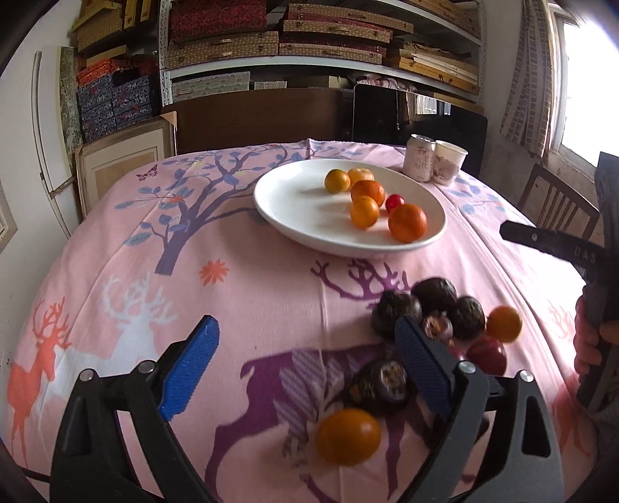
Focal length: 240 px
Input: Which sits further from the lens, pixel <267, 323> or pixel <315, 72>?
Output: Pixel <315, 72> is further.
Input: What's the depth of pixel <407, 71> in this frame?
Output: 36.8 in or so.
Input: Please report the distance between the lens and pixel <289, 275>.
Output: It's about 9.0 in away.
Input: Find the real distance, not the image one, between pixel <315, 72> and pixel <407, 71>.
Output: Straight line: 20.1 in.
